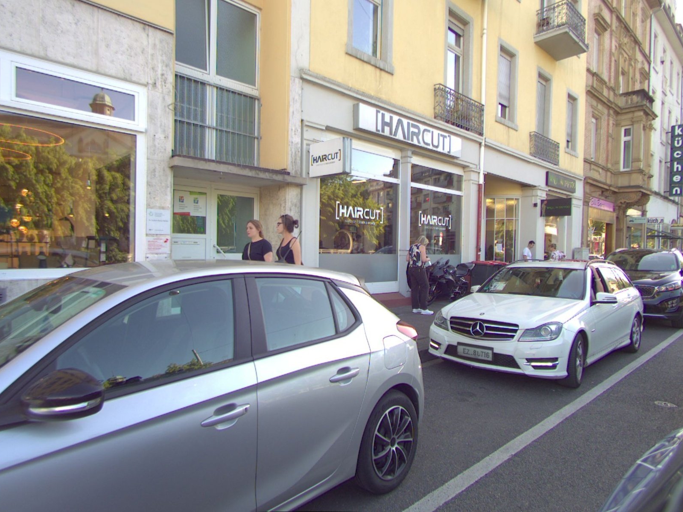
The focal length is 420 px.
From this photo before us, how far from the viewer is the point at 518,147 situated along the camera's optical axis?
14.0 m

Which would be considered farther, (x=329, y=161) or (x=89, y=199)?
(x=89, y=199)

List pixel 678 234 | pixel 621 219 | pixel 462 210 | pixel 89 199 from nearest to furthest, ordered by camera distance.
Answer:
1. pixel 89 199
2. pixel 462 210
3. pixel 621 219
4. pixel 678 234

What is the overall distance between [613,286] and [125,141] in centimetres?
779

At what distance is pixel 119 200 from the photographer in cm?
689

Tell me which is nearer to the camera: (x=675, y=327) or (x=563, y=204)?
(x=675, y=327)

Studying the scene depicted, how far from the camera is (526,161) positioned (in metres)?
14.7

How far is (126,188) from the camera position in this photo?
653 centimetres

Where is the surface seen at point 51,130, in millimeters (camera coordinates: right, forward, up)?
(-4212, 5827, 1749)

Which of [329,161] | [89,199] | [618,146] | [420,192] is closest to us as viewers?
[329,161]

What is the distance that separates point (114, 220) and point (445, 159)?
8323 millimetres

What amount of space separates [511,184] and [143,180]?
13387 millimetres

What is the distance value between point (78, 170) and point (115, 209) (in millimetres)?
2837

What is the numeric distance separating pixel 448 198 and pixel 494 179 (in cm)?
432

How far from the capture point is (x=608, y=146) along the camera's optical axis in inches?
829

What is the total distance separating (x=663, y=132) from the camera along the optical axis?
2935 cm

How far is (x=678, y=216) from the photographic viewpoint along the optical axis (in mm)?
33947

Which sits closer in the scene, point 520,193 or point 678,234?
point 520,193

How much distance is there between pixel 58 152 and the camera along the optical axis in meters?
10.1

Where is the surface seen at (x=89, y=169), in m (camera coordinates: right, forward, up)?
(-5.12, 8.24, 1.71)

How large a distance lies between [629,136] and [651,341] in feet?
60.5

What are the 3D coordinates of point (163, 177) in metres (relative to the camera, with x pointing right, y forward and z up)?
(-2.60, 6.00, 1.10)

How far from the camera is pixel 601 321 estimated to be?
5.65 meters
